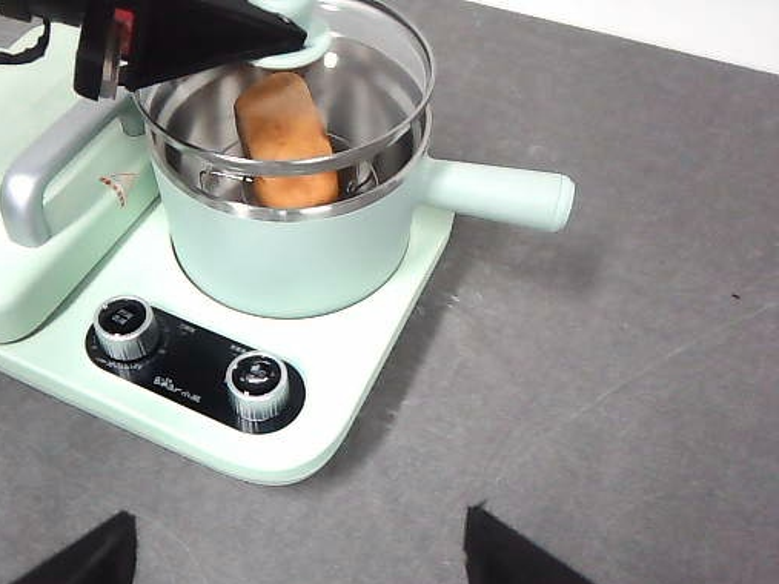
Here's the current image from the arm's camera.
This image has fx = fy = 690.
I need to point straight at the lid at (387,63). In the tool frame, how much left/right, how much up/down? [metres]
Right: 0.049 m, up: 0.089 m
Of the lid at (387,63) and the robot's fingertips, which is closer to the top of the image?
The lid at (387,63)
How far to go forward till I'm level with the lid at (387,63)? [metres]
0.323 m
